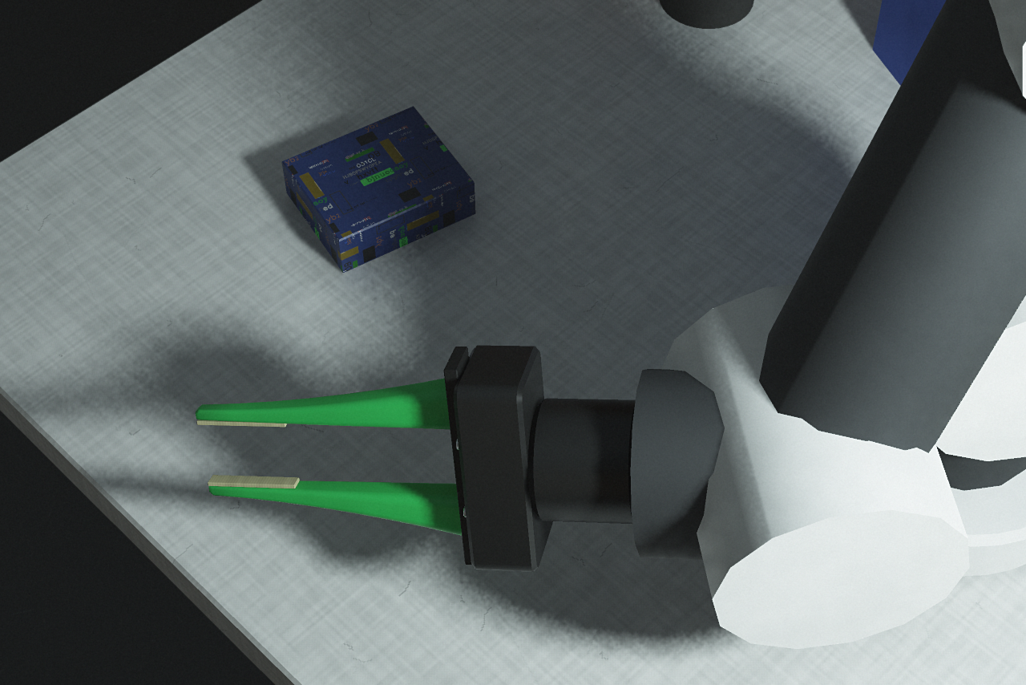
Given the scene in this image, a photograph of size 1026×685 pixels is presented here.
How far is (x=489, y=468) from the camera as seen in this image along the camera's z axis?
0.763 meters

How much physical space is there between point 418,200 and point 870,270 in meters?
0.363

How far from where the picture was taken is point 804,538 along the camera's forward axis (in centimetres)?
69.4

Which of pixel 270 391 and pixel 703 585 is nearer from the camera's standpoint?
pixel 703 585

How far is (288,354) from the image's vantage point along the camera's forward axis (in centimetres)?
95.9

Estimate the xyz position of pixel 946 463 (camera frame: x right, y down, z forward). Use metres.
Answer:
(0.204, 0.057, 0.846)

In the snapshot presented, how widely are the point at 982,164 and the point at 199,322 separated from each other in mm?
473

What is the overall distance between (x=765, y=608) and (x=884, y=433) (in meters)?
0.089

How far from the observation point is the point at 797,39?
1105mm

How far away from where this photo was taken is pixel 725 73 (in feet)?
3.569

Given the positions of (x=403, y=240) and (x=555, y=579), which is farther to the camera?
(x=403, y=240)

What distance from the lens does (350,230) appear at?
3.202 feet

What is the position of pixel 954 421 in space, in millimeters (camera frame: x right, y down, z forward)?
(191, 34, 778)

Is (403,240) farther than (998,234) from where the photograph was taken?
Yes

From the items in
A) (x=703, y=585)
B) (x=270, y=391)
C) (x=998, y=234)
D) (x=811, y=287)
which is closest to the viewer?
(x=998, y=234)

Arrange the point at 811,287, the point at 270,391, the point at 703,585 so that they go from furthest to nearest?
the point at 270,391, the point at 703,585, the point at 811,287

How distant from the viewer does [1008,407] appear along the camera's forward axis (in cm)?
77.5

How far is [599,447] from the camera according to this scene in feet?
2.471

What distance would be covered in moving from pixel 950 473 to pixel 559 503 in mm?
208

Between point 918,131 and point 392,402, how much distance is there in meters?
0.255

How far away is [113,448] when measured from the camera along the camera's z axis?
92.3 centimetres

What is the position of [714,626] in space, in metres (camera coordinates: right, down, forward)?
(0.096, 0.135, 0.855)

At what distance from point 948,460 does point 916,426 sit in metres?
0.148
